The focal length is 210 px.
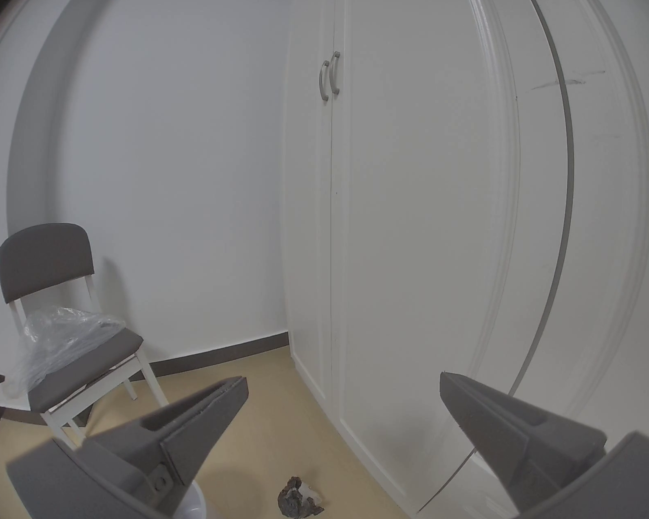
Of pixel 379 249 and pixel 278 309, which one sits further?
pixel 278 309

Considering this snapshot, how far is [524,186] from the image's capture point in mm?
138

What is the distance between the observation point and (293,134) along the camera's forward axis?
608 mm

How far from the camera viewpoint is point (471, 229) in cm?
19.4

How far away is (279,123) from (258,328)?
1.014 meters

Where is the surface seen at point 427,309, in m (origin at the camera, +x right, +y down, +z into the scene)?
(0.138, 0.067, 0.258)

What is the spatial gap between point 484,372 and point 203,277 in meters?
1.020

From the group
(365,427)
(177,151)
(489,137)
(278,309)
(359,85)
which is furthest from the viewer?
(278,309)

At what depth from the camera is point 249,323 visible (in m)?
1.032

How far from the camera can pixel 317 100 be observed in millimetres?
457

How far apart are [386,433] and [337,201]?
0.509m

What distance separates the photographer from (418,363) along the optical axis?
276 millimetres

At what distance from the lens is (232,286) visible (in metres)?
0.960

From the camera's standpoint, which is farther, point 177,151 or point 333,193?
point 177,151

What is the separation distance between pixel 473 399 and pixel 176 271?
3.436 feet

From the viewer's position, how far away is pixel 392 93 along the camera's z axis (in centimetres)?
25.9

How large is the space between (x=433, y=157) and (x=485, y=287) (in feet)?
0.538

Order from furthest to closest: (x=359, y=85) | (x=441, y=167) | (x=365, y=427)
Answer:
(x=365, y=427)
(x=359, y=85)
(x=441, y=167)

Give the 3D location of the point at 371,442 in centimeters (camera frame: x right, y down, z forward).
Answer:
(11.1, 45.7, 40.8)

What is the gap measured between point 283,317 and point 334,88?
1026mm

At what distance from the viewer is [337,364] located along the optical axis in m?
0.515

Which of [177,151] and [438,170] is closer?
[438,170]

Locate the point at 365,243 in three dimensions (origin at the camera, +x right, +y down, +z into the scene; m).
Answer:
(0.071, -0.029, 0.368)
